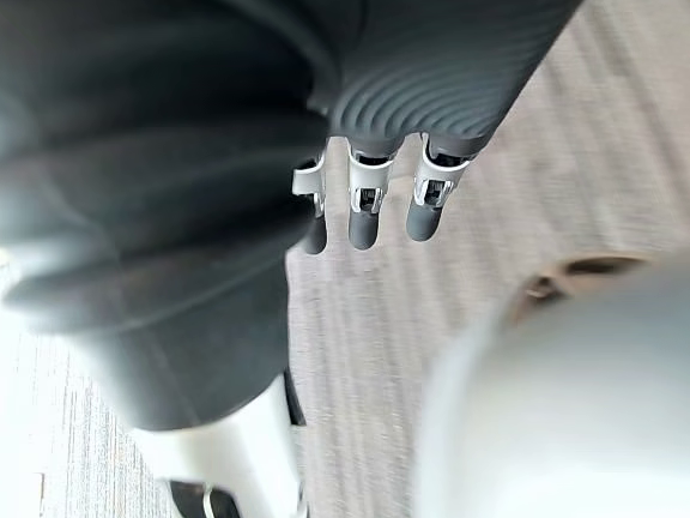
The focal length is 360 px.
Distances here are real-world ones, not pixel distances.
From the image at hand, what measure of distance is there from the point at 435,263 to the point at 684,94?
1.291ft

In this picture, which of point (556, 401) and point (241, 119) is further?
point (556, 401)

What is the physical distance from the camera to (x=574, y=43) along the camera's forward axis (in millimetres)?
569

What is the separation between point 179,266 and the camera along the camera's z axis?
0.171 feet

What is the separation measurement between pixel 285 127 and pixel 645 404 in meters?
0.141

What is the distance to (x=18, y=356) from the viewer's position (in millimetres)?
1136

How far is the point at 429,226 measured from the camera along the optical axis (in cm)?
19.0

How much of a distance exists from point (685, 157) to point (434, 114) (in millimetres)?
591

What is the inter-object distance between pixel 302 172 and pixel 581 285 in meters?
0.125

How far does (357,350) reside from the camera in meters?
0.616

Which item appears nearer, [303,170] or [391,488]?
[303,170]

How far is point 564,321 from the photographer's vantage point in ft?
0.484

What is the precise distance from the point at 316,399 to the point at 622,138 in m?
0.614

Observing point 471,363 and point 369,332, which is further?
point 369,332

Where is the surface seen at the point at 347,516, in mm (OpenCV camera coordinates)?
(5, 419, 569)

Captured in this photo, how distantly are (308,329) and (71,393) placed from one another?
0.795m

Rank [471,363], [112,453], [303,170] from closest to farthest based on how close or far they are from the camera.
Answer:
1. [303,170]
2. [471,363]
3. [112,453]

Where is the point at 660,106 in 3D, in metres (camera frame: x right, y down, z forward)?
(0.427, -0.207, 0.504)

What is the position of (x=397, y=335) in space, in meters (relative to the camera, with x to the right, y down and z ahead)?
(0.086, 0.126, 0.591)

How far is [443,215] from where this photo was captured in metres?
0.597

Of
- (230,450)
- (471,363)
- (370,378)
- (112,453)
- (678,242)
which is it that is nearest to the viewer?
(230,450)

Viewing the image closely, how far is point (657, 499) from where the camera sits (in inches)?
4.35

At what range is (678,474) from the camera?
10.8 cm
